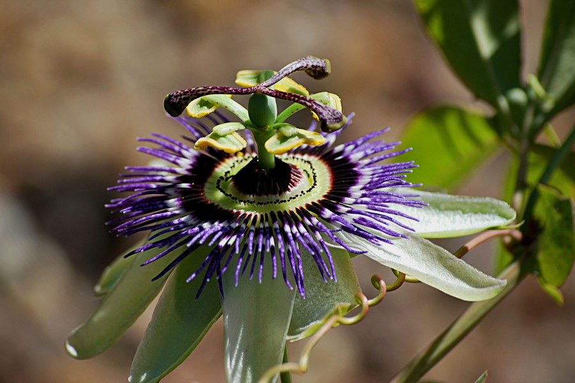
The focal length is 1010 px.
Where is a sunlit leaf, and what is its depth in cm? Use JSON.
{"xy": [448, 145], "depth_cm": 24.4}
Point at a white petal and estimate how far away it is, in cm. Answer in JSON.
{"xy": [453, 214], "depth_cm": 18.4}
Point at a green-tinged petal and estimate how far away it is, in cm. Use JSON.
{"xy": [430, 265], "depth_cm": 17.0}
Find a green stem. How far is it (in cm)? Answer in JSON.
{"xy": [261, 147], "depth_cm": 18.8}
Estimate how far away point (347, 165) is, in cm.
20.7
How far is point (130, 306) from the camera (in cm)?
17.5
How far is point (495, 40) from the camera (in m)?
0.223
